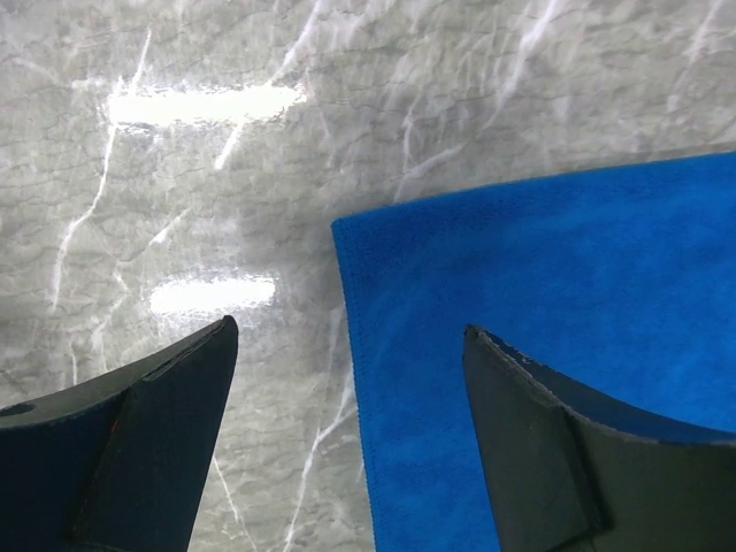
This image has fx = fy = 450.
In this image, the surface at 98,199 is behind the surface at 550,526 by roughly 116 millimetres.
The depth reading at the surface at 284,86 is 188 millimetres.
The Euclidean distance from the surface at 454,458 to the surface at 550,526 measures 186 millimetres.
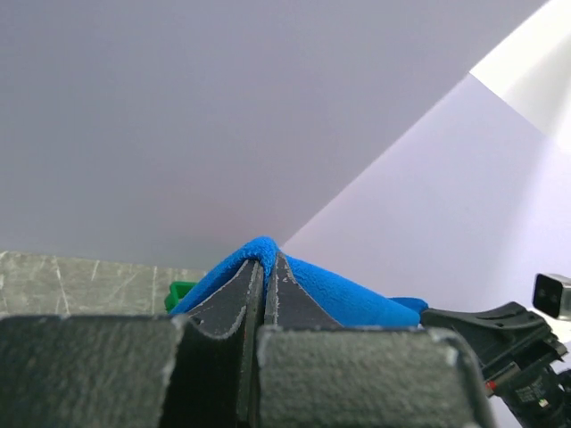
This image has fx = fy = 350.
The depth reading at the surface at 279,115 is 713 millimetres.
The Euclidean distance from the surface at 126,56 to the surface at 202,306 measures 539 millimetres.
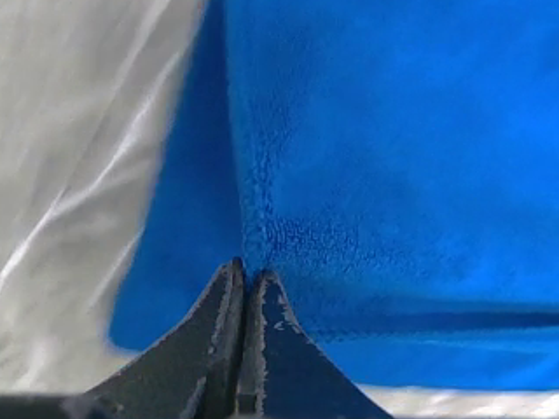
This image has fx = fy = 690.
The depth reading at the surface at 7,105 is 197 millimetres.
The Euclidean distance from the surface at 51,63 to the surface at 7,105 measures 17 millimetres.
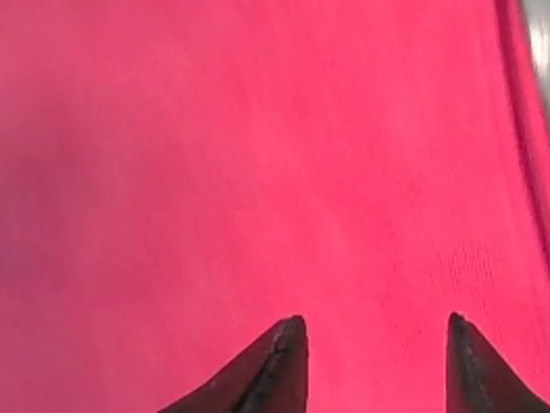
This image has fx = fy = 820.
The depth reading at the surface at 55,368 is 297 millimetres.
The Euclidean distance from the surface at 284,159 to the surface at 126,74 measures 62 millimetres.
